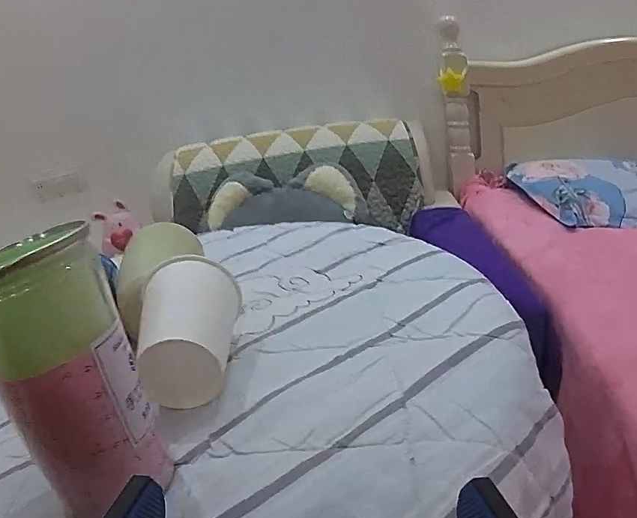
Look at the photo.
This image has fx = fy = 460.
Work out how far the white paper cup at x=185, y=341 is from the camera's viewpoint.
24.0 centimetres.
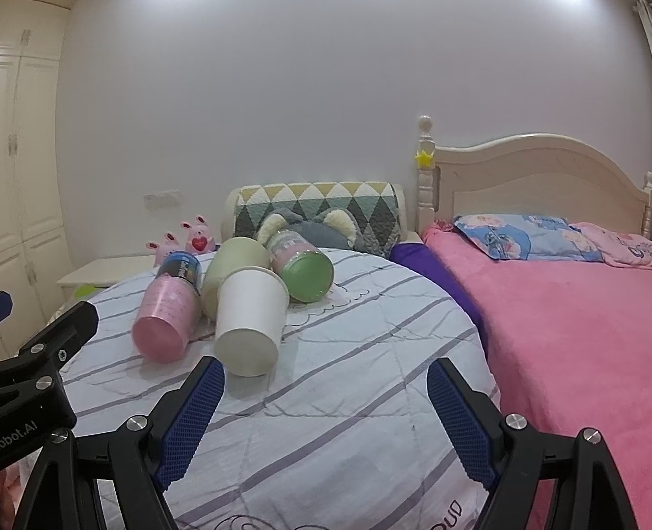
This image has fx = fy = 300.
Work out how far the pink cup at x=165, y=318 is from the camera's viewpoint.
23.6 centimetres.
